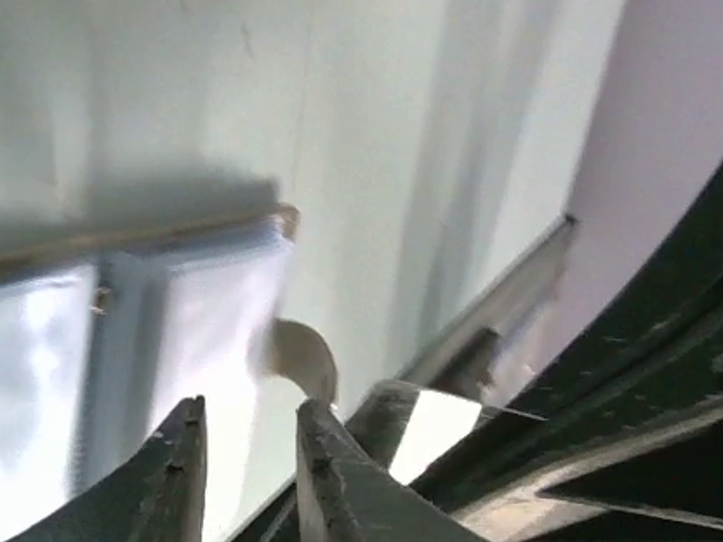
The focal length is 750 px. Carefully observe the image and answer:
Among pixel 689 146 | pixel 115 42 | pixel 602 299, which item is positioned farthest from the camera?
pixel 602 299

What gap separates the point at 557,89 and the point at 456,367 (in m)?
0.18

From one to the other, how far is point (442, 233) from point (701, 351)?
237 millimetres

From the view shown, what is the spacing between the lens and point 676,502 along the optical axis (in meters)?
0.16

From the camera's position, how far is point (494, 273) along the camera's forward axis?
1.690 feet

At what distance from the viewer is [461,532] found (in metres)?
0.08

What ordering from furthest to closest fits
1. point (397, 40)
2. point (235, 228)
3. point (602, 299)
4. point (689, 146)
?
point (602, 299) > point (689, 146) > point (397, 40) > point (235, 228)

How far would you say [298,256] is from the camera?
25.0cm

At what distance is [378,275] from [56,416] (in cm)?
18.1

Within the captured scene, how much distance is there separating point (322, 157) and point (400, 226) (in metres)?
0.09

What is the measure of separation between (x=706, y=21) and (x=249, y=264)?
517mm

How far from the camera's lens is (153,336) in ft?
0.56

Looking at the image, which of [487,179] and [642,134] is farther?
[642,134]

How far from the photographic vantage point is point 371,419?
146 millimetres

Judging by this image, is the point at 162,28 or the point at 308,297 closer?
the point at 162,28

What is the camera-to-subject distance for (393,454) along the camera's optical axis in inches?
6.10

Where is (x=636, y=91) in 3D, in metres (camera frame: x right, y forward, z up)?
(0.213, 0.634, 0.140)

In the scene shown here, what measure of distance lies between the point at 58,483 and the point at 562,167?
48.9cm

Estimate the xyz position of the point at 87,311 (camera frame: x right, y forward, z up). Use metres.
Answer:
(-0.061, 0.160, -0.009)

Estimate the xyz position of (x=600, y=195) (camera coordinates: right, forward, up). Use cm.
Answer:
(20.1, 67.9, 6.3)

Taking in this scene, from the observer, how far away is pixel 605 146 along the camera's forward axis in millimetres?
662

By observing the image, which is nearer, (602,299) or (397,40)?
(397,40)

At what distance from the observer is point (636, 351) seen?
0.521 feet
